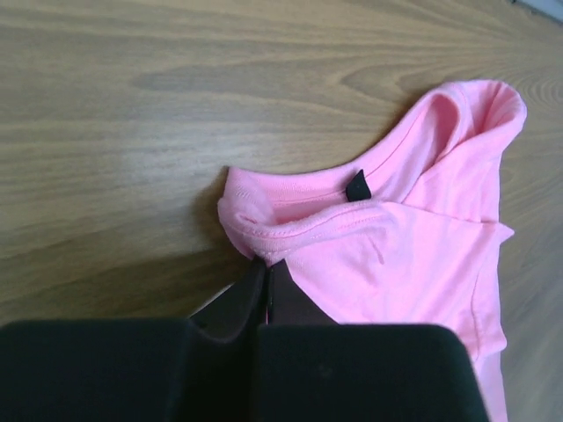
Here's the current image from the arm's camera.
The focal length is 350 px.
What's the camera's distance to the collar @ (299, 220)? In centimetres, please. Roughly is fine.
16

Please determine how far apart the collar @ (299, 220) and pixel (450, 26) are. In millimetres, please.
174

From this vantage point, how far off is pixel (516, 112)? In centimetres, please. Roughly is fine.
23

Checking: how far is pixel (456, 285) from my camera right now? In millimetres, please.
261

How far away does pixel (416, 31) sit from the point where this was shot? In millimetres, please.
201

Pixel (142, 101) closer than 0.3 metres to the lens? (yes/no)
Yes.

